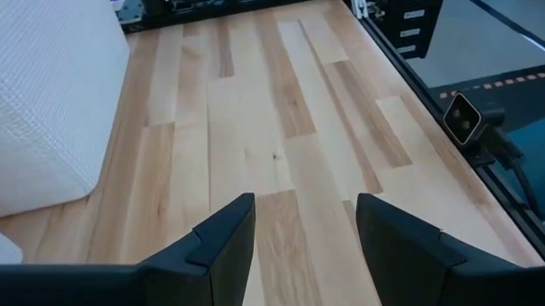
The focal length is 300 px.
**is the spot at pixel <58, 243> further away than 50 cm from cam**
Nope.

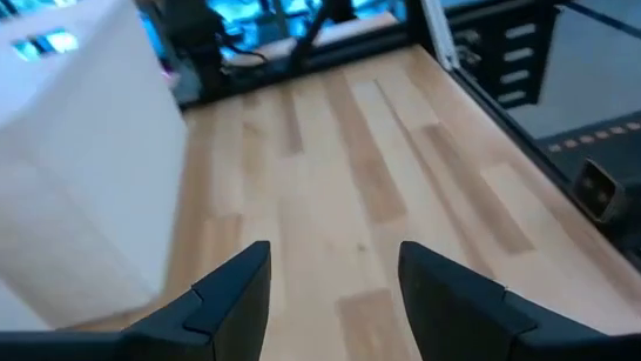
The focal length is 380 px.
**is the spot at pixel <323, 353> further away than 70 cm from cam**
Nope.

